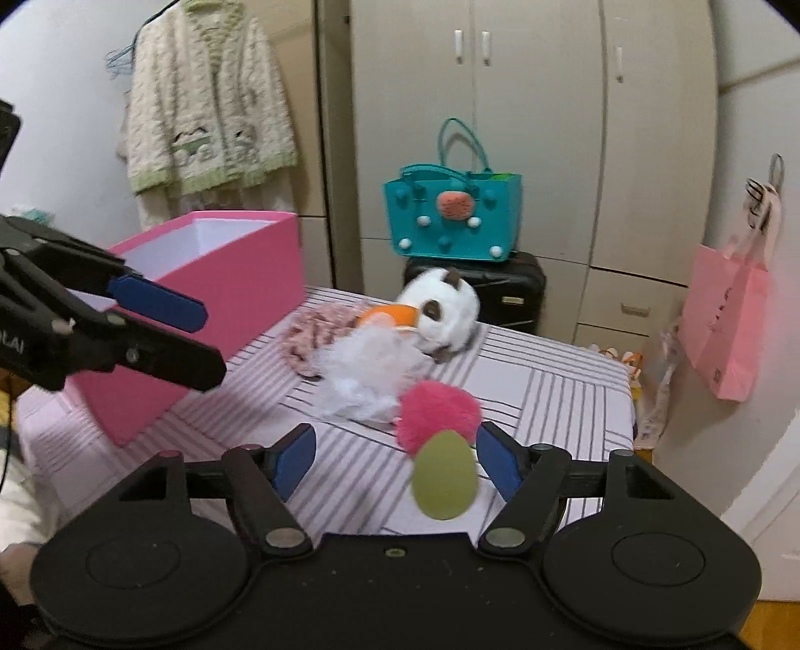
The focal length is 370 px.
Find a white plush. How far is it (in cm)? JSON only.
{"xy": [459, 305], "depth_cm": 32.0}
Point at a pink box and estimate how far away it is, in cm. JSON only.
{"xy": [240, 262], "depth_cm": 33.0}
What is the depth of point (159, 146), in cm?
74.5
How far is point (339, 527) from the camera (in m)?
0.202
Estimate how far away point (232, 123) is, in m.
0.916
